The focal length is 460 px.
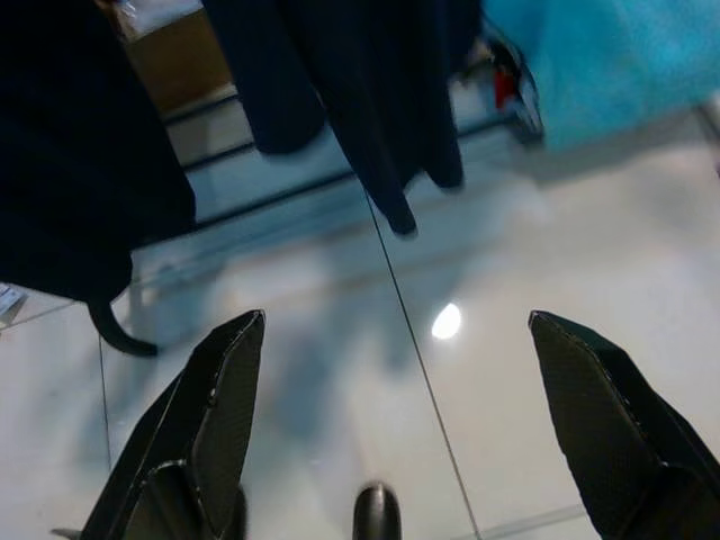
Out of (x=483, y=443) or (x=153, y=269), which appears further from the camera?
(x=153, y=269)

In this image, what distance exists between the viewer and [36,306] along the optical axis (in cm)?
87.4

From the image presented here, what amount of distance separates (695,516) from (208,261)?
85.2cm

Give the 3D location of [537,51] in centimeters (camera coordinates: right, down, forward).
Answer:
(23.8, -28.7, 61.5)

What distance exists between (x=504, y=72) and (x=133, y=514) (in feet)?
2.467

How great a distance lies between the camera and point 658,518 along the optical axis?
7.0 cm

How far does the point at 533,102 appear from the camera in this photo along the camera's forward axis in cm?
64.1

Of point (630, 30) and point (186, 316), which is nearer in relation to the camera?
point (630, 30)

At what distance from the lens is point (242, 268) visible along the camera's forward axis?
83.0cm

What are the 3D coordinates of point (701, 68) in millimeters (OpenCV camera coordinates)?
(434, -248, 581)

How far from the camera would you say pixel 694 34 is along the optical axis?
1.888 feet

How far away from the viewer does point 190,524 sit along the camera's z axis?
0.234 feet

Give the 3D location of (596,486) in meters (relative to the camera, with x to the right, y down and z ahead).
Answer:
(0.043, 0.041, 0.083)

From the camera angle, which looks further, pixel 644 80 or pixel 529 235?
pixel 529 235

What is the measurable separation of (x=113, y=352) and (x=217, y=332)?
846 mm

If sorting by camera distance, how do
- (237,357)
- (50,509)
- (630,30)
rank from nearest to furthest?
(237,357)
(630,30)
(50,509)

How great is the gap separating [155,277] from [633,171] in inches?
34.90

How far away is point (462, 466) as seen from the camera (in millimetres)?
646

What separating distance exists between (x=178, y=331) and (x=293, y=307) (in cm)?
21.7

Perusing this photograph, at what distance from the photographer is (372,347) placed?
2.430 ft

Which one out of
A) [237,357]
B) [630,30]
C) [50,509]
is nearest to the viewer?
[237,357]

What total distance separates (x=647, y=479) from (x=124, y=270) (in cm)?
68.1

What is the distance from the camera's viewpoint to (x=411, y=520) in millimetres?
639
